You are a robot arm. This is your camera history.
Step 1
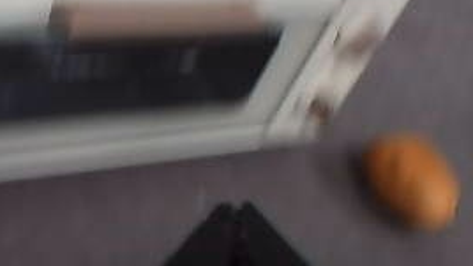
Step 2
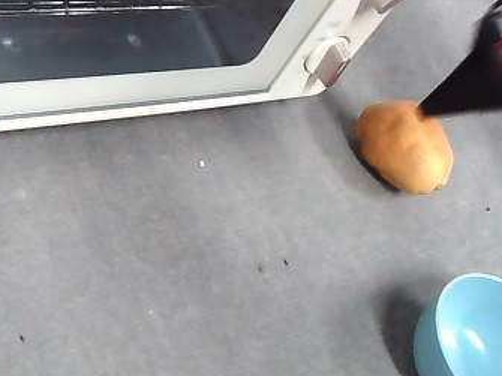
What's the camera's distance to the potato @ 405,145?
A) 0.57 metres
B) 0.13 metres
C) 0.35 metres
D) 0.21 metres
A
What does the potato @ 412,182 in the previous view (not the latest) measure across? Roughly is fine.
0.07 metres
